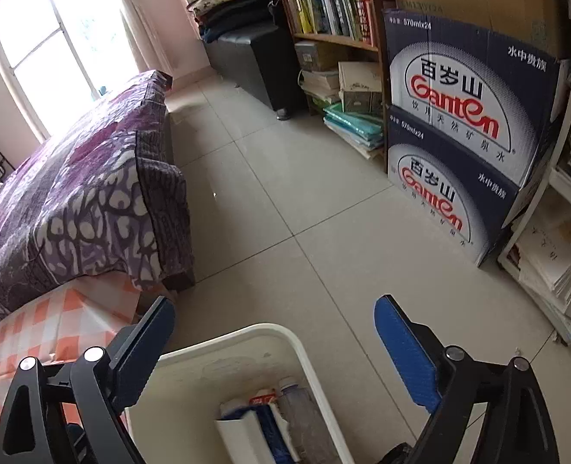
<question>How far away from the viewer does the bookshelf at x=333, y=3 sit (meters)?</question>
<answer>approx. 0.542 m</answer>
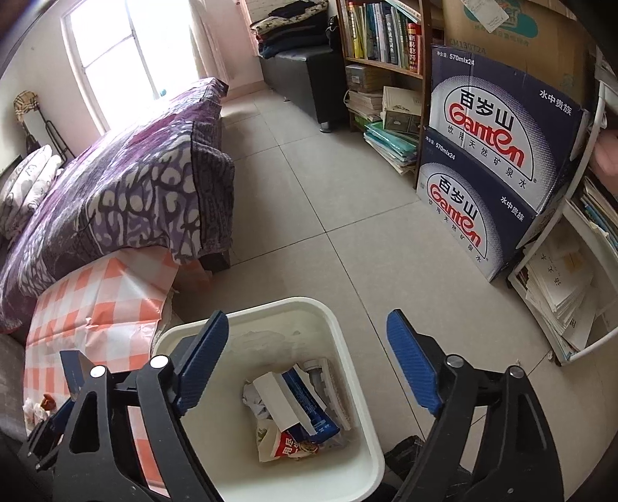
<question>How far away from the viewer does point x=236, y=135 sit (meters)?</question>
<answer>approx. 1.188 m</answer>
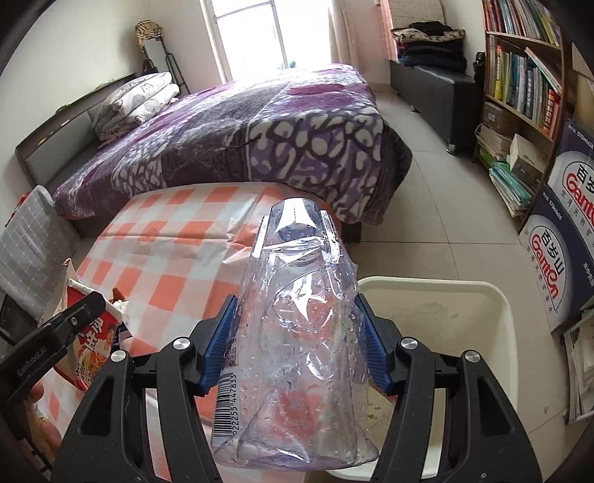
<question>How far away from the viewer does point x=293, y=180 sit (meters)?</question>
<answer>approx. 0.451 m</answer>
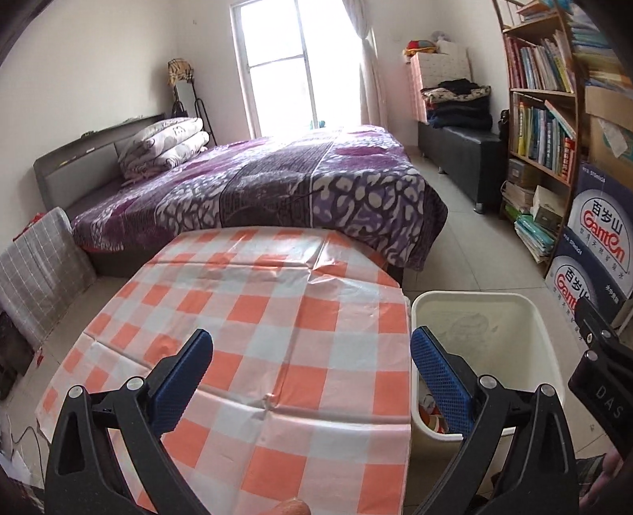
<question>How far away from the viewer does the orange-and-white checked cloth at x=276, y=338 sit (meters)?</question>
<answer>approx. 0.311 m</answer>
